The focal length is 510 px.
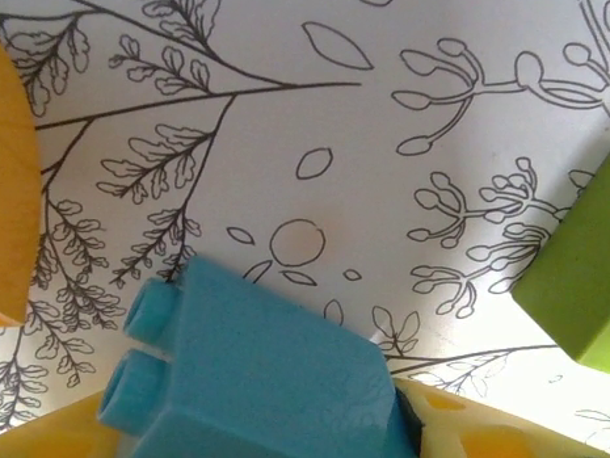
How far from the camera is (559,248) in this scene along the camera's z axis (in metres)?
0.090

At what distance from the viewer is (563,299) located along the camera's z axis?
0.086 m

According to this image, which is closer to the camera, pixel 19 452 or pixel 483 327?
pixel 19 452

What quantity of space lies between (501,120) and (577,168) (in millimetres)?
17

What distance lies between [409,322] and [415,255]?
14 millimetres

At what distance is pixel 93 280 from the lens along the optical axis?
81 millimetres

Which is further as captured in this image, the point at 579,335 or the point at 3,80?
the point at 579,335

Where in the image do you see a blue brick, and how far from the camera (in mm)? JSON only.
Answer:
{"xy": [261, 416], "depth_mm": 64}

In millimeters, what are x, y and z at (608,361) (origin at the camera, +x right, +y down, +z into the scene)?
(46, 20, 81)

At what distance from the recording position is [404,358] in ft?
0.326

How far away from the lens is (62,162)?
0.234ft

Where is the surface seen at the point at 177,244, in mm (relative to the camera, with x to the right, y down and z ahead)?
(-20, 2, 81)

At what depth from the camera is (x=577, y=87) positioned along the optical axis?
0.081 m

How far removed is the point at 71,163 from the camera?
72mm

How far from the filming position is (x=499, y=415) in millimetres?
78

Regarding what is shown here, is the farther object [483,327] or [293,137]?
[483,327]

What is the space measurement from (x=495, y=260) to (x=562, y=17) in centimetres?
4.0

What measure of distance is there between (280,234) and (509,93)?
1.62 inches
